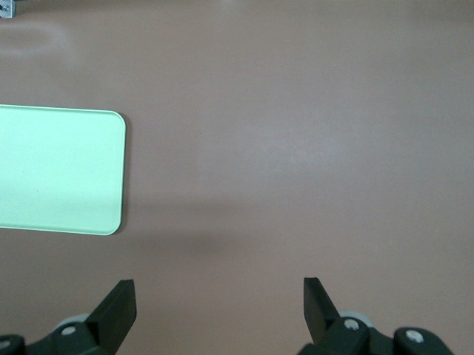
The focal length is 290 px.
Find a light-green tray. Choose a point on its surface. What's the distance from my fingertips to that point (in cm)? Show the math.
Where the fingertips would meet: pixel (219, 282), depth ≈ 16.4 cm
Light-green tray: pixel (63, 154), depth ≈ 61.3 cm
Ahead = object depth - fingertip depth = 61.3 - 16.4 = 44.9 cm
Right of the fingertips ≈ -36.8 cm
Down from the fingertips ≈ -11.1 cm
Distance = √(ahead² + right² + down²) = √(44.9² + (-36.8)² + (-11.1)²) = 59.1 cm
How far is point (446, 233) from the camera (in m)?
0.588
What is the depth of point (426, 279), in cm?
59.2
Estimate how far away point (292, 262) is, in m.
0.603
